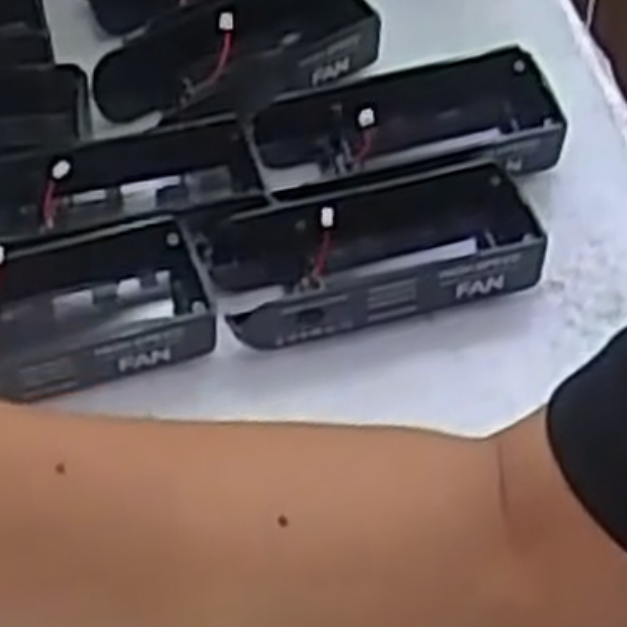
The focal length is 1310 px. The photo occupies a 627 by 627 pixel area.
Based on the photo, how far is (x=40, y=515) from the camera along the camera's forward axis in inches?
9.03

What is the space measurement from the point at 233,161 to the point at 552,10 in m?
0.165

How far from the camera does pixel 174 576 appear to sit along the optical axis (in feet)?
0.804

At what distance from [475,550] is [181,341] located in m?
0.158

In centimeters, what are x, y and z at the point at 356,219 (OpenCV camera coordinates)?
(1.5, -3.2, 45.4)

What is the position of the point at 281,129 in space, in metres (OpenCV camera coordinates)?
(-0.012, -0.067, 0.483)

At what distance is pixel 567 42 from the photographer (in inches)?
21.14

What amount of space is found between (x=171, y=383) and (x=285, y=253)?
0.200ft

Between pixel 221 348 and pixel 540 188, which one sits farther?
pixel 540 188

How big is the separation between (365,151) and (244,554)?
25.0cm

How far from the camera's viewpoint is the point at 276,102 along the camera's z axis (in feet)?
1.573

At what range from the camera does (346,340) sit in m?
0.438

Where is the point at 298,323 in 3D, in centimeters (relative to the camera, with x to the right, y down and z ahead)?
(-0.5, 0.3, 42.6)

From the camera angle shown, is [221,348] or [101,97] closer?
[221,348]

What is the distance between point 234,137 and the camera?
18.58 inches

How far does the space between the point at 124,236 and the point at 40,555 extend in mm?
223

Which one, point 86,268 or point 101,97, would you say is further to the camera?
point 101,97

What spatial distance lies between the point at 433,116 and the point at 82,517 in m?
0.299

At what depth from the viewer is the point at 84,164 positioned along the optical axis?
47.2 centimetres

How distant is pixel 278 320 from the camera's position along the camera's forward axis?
16.66 inches

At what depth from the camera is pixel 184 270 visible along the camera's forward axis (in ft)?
1.477
